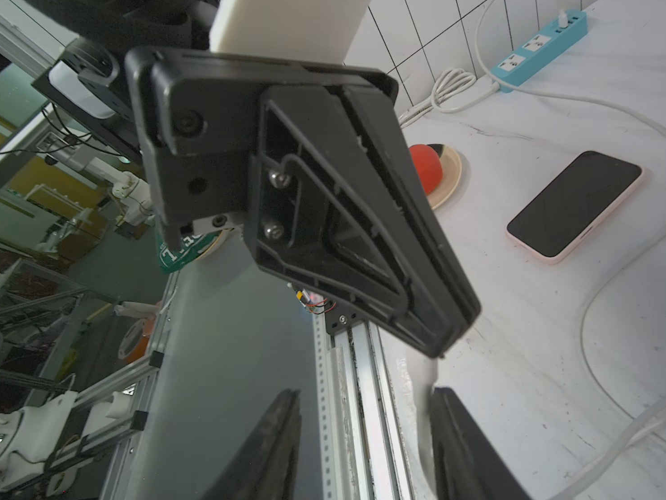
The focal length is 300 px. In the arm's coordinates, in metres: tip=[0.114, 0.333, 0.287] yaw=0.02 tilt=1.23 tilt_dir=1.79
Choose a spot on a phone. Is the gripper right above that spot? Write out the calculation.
Phone: at (597, 182)
Spot straight below the gripper: (506, 476)
Error right in the image ≈ 0.184 m
Error up in the image ≈ 0.267 m
Image right, in the arm's axes = (cos(yaw), sin(yaw)) = (cos(0.02), sin(0.02)) = (1.000, 0.020)
Image up, in the arm's axes = (-sin(yaw), cos(yaw)) = (-0.020, 1.000)
Move = error right · image right + error up · image up = 0.184 · (1.000, 0.020) + 0.267 · (-0.020, 1.000) = (0.179, 0.271) m
New position = tip + move = (0.114, 0.333) + (0.179, 0.271) = (0.293, 0.604) m
Length of the move = √(0.179² + 0.271²) = 0.325 m
Lined up (within 0.02 m)? 0.325 ≥ 0.02, so no
